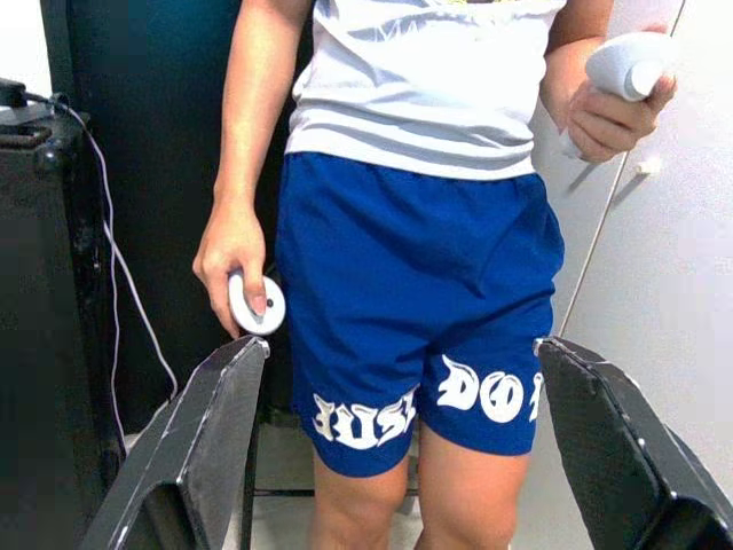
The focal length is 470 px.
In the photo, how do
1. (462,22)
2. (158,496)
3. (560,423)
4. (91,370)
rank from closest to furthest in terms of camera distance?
(158,496) → (560,423) → (462,22) → (91,370)

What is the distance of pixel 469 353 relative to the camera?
1.714ft

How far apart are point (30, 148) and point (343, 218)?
0.36m

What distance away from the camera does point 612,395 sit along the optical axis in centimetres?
8.2

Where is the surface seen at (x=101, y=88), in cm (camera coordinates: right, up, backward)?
(-48.4, 33.3, -84.1)

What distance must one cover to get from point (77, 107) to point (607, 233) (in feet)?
3.05

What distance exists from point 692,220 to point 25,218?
0.85 metres

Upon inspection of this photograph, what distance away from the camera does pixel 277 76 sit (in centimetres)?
52.4

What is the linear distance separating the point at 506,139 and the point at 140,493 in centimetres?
47.2

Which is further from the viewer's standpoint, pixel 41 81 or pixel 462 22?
pixel 41 81

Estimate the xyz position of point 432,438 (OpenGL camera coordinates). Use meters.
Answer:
(0.076, -0.199, -0.562)

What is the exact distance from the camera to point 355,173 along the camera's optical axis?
1.555 feet

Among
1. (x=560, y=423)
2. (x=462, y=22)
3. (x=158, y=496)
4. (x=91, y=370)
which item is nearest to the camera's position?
(x=158, y=496)

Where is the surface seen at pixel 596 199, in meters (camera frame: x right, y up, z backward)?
(0.385, 0.124, -0.792)

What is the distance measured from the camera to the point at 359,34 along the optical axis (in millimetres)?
449

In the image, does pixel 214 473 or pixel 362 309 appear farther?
pixel 362 309

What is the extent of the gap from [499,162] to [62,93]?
0.72 metres

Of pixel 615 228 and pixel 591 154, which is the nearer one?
pixel 591 154

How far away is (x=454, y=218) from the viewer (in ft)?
1.54

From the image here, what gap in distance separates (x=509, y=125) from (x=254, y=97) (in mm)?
273

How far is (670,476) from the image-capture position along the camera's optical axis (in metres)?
0.07

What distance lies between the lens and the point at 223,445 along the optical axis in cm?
8.4

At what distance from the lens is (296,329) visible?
1.729 feet
